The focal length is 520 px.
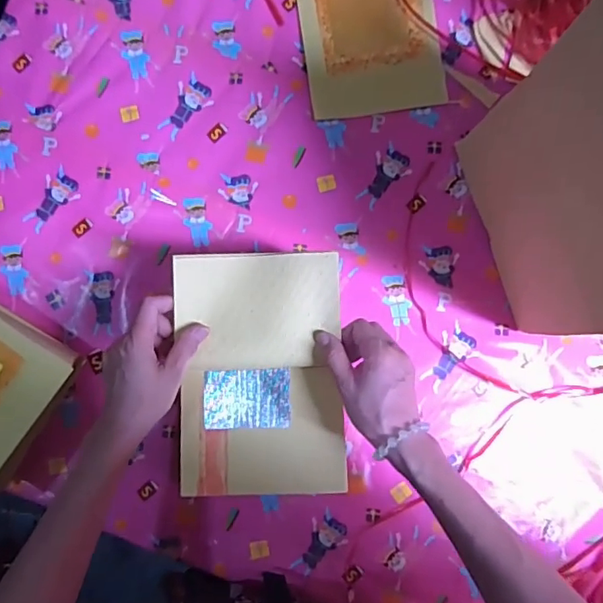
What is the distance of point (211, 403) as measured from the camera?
1.684 feet

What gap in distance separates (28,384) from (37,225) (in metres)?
0.20

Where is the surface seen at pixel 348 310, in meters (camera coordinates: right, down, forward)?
(0.053, 0.011, 0.610)

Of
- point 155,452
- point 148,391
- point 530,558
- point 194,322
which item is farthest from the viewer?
point 155,452

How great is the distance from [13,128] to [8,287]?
18.6 centimetres

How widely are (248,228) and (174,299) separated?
6.17 inches

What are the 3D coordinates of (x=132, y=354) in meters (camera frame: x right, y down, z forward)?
(-0.149, 0.047, 0.452)

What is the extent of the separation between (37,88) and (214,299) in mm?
353

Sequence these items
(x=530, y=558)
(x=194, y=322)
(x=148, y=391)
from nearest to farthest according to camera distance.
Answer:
(x=530, y=558), (x=148, y=391), (x=194, y=322)

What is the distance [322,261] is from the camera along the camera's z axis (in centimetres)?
49.5

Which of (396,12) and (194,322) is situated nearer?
(194,322)

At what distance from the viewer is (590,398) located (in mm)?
603

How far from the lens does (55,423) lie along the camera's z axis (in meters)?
0.58

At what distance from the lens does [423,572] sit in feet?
1.91

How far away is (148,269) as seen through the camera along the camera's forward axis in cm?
60.5

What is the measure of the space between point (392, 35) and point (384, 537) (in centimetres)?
58.1

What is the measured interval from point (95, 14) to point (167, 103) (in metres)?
0.14

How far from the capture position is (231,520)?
585 mm

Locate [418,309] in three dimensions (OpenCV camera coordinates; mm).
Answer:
(133, 9, 608)

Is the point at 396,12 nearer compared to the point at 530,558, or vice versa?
the point at 530,558

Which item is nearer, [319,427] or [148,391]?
[148,391]

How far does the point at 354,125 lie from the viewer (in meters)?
0.62

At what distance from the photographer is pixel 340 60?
62.7 cm
